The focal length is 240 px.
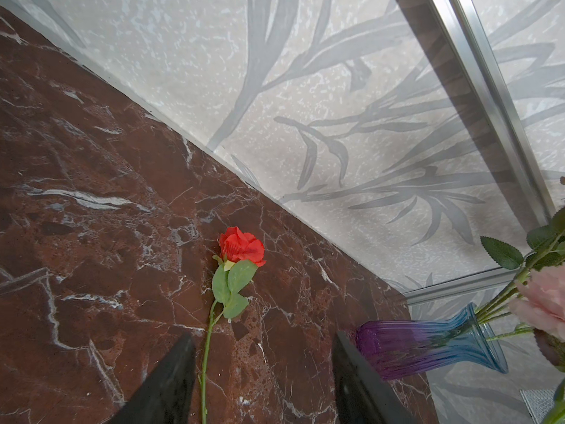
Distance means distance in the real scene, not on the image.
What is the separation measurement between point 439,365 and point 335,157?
409 millimetres

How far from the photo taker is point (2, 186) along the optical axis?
21.8 centimetres

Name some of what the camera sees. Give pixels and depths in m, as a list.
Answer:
- blue-purple vase (427,345): 0.457 m

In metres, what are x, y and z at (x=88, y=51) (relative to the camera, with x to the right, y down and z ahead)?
(-0.317, -0.244, 0.359)

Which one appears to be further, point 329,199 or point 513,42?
point 329,199

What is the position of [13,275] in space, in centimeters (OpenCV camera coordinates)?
(-25.0, 5.5, 20.0)

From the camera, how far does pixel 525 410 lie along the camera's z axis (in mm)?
597

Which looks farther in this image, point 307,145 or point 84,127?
point 307,145

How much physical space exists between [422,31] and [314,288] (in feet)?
1.43

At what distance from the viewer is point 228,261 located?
13.19 inches

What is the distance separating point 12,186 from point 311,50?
40.7cm

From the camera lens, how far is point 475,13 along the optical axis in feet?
0.98

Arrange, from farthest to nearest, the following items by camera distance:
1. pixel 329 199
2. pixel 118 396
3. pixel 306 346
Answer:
1. pixel 329 199
2. pixel 306 346
3. pixel 118 396

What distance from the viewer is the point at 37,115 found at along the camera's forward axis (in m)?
0.27

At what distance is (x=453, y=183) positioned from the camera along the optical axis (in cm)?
53.5

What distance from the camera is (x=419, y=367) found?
0.47 meters

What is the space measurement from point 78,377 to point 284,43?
45.1cm

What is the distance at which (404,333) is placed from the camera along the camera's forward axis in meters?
0.48
